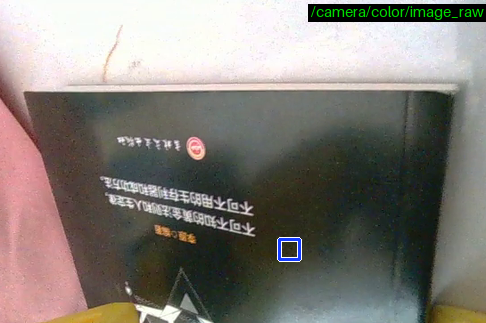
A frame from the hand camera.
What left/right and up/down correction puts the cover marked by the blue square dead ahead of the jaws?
Move the gripper 1 mm to the right and 20 mm up.

